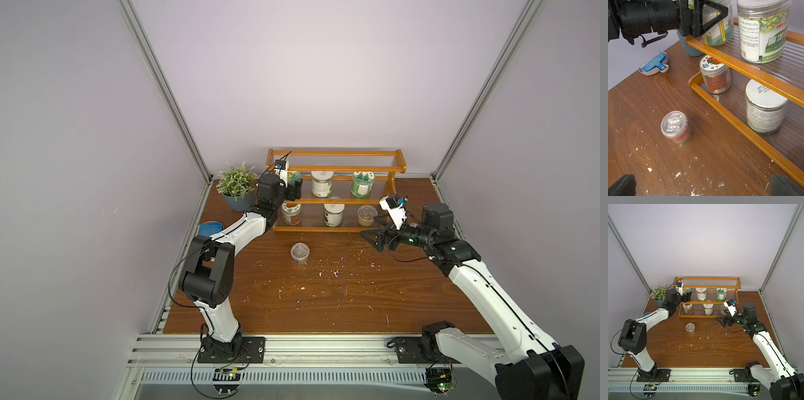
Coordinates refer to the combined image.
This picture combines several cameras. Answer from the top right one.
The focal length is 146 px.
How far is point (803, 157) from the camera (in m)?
0.304
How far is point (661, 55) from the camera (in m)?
0.700
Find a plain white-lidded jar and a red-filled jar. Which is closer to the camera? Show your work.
Plain white-lidded jar: at (765, 109), depth: about 28.1 cm
Red-filled jar: at (716, 74), depth: about 40.2 cm
Depths: 28.1 < 40.2
Answer: plain white-lidded jar
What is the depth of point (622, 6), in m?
0.269
